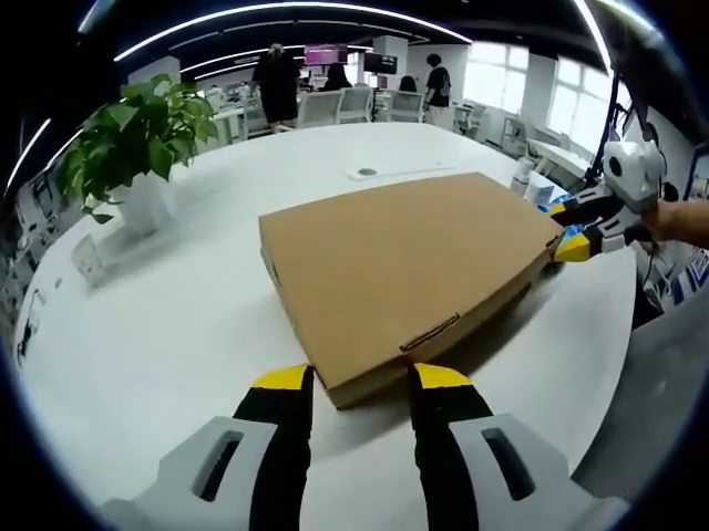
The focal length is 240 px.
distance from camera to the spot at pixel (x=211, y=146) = 216.2 cm.
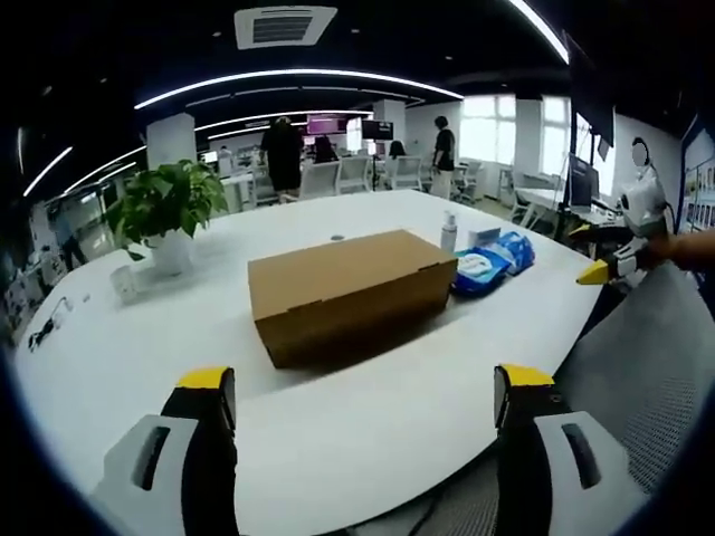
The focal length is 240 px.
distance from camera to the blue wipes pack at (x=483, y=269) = 42.8 cm.
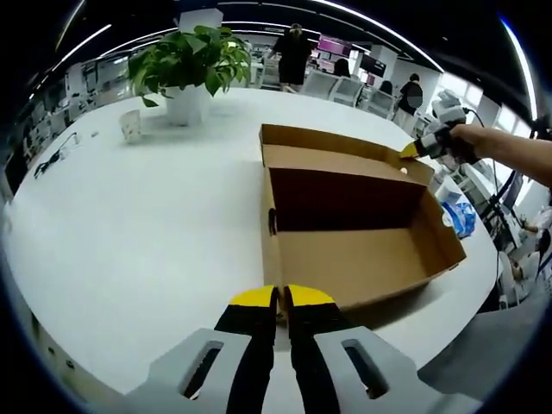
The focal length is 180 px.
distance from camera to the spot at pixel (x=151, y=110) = 52.8 cm.
